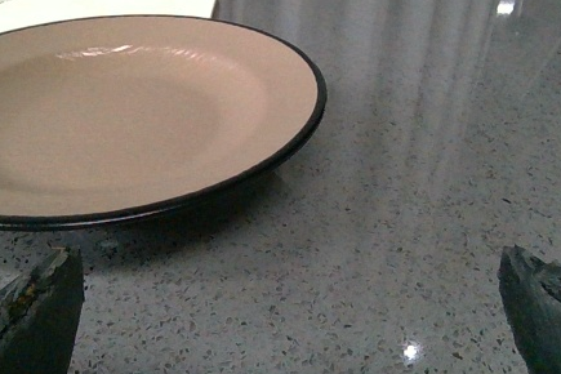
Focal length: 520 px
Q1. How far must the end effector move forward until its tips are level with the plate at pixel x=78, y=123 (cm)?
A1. 18.3

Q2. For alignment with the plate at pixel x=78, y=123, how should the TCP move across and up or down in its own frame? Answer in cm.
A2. left: 10.0; down: 6.6

